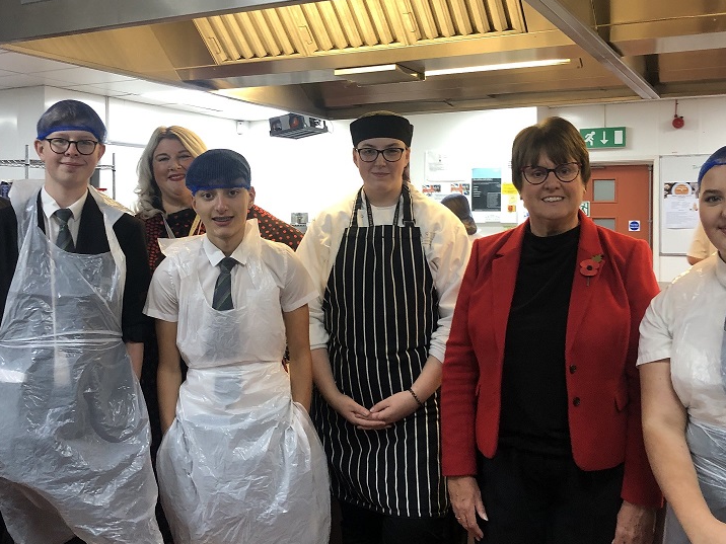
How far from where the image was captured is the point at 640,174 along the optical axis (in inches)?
243

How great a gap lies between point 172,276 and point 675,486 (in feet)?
4.13

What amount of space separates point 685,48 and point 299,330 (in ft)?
4.00

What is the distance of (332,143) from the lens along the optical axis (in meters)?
8.13

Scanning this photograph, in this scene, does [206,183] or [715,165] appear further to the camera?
[206,183]

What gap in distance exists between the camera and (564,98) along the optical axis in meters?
2.52

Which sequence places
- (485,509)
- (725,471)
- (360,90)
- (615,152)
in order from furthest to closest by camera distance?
(615,152) → (360,90) → (485,509) → (725,471)

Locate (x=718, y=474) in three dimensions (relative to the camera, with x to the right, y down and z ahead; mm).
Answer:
(631, 360, 1426)

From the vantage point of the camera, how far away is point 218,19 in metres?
2.38

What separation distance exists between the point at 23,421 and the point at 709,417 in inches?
58.4

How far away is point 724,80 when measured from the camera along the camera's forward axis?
2.35 metres

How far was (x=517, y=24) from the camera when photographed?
83.4 inches

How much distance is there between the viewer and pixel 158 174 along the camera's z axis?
2555 millimetres

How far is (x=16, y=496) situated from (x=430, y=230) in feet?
4.13

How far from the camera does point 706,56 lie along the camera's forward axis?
218 cm

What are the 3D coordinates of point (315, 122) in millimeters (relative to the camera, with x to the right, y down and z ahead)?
(-397, -1261, 6434)

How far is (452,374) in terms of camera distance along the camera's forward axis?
6.08ft

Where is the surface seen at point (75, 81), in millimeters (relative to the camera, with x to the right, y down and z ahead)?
(-2367, -1568, 6206)

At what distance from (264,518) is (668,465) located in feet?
3.21

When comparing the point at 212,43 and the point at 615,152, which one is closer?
the point at 212,43

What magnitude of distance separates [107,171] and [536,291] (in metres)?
6.23

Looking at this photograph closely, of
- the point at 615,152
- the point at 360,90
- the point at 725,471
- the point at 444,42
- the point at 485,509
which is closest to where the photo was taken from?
the point at 725,471

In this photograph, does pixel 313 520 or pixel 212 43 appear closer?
pixel 313 520
